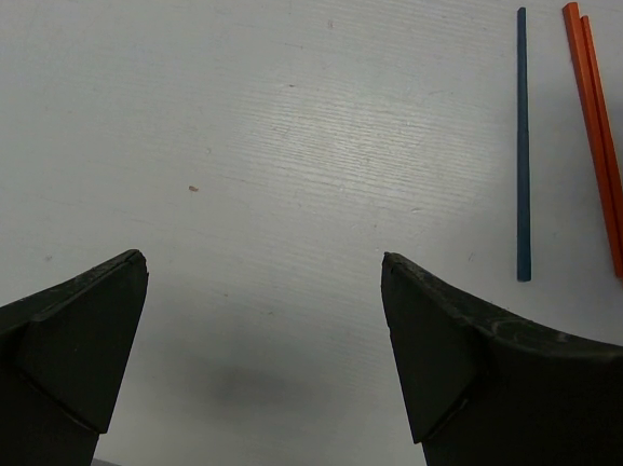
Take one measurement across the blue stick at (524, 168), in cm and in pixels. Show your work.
True span ≈ 18.8 cm
Edges: (524, 8), (524, 281)
Apparent span = 281 - 8 = 273 px
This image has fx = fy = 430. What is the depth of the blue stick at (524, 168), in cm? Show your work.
Distance = focal length * true span / apparent span = 430 * 18.8 / 273 = 29.6 cm
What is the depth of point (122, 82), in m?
0.313
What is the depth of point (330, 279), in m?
0.297
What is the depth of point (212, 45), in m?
0.308
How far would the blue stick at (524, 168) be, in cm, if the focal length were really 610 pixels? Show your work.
Distance = focal length * true span / apparent span = 610 * 18.8 / 273 = 42.0 cm
